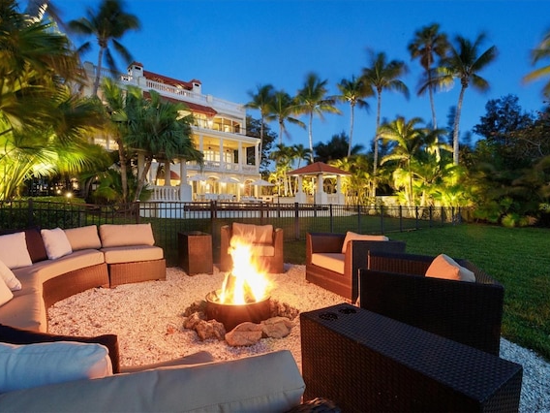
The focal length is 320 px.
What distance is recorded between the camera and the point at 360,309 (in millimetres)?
2010

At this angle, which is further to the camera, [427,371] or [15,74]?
[15,74]

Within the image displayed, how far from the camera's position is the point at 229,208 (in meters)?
8.67

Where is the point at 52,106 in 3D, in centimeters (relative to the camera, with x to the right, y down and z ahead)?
(-366, -165, 520)

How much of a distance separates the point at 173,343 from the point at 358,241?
2.56 m

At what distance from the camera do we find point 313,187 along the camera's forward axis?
26759mm

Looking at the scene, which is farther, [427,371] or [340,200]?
[340,200]

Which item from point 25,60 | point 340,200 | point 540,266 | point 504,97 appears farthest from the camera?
point 504,97

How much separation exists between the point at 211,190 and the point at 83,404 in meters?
23.3

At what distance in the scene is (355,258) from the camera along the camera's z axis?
4.30m

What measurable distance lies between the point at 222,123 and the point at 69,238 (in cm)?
2073

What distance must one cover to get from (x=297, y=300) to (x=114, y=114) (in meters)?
11.0

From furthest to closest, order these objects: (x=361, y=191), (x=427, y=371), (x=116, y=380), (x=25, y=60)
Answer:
(x=361, y=191), (x=25, y=60), (x=427, y=371), (x=116, y=380)

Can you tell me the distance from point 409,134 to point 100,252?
69.9 ft

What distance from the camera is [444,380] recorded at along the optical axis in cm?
126

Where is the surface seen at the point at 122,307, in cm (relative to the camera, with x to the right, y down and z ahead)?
(-199, 132, 414)

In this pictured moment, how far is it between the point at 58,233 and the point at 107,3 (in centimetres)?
1709

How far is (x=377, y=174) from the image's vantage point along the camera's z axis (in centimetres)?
2519

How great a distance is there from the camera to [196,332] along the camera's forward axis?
3.40 meters

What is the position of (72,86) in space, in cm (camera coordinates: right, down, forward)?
(-409, -241, 637)

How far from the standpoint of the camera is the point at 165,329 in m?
3.50

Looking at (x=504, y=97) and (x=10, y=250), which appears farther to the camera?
(x=504, y=97)

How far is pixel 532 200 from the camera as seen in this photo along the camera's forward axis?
14364 millimetres
